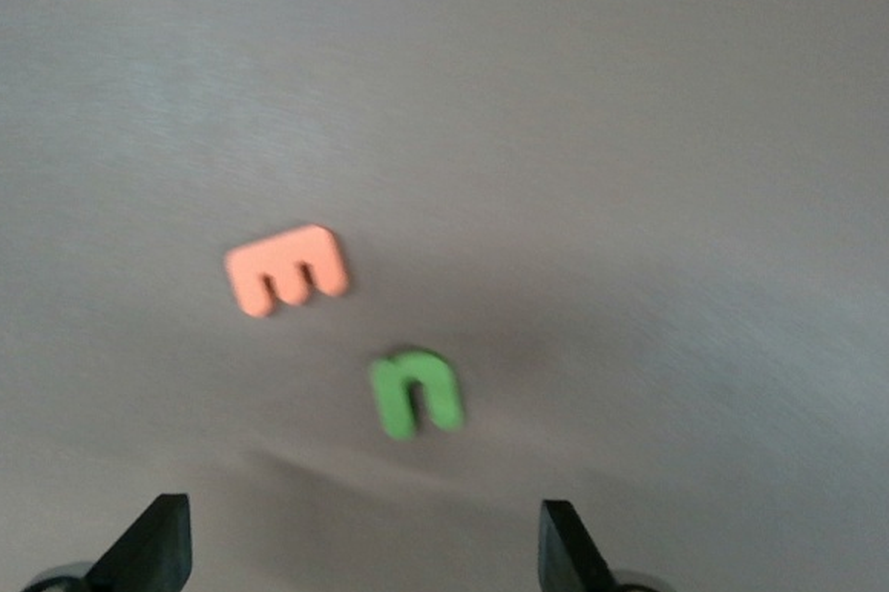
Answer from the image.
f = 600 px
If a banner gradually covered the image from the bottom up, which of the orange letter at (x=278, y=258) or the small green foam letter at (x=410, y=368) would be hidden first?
the small green foam letter
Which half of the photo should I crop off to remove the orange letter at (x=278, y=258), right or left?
left
